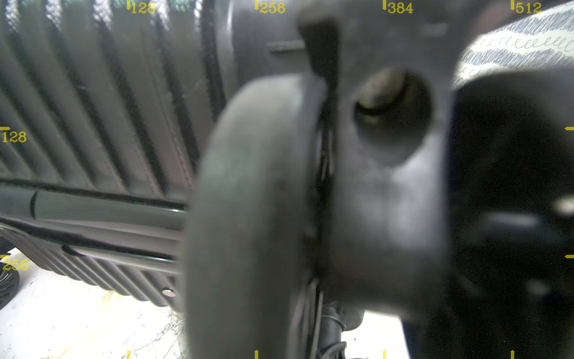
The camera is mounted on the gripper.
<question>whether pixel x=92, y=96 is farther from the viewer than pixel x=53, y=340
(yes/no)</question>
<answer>No</answer>
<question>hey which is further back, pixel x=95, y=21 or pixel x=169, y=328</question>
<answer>Pixel x=169, y=328</answer>
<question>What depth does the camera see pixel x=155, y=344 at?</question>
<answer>169 mm</answer>
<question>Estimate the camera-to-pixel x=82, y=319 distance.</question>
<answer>189 mm</answer>
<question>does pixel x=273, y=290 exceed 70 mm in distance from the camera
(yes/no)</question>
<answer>No</answer>
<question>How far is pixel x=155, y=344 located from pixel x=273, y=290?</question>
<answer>200 mm</answer>
